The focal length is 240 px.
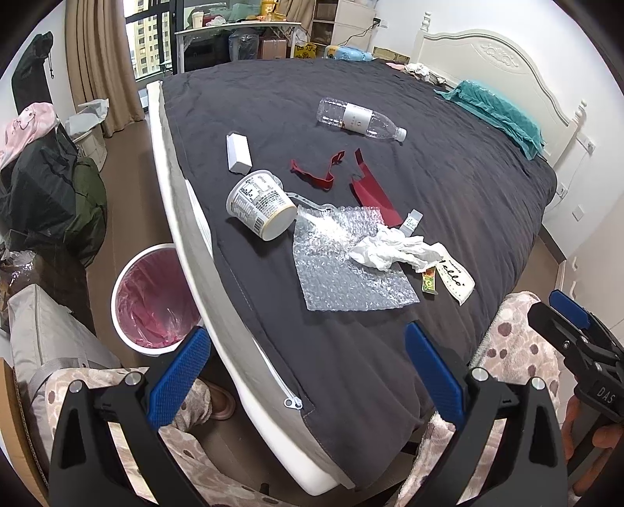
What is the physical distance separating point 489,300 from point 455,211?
0.578 ft

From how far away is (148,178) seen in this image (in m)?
1.02

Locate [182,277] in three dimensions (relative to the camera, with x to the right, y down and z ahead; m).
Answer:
(-0.334, 0.043, 0.569)

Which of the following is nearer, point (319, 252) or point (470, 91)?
point (319, 252)

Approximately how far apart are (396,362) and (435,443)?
11.1 cm

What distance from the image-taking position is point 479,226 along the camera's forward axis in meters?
0.37

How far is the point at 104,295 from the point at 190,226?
2.554 feet

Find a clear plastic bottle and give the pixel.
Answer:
(360, 118)

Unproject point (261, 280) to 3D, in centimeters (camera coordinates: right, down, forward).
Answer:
(-4.7, 2.0, 23.7)

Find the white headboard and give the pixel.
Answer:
[503,62]

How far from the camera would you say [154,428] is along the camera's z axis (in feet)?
0.15

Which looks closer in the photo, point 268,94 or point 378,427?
point 378,427

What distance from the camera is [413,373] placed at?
218 millimetres

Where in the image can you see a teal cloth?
(499,113)

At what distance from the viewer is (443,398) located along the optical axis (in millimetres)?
65

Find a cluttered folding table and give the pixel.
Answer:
(253, 24)

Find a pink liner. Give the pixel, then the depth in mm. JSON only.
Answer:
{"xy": [154, 302], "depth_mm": 555}

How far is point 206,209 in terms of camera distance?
0.27 meters

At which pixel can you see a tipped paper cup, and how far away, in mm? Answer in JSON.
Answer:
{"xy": [259, 205], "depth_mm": 243}

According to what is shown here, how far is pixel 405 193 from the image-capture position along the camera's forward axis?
1.252 ft

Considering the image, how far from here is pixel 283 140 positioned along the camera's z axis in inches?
16.83

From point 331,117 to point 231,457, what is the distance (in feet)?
2.99

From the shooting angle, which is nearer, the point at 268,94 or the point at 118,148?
the point at 268,94
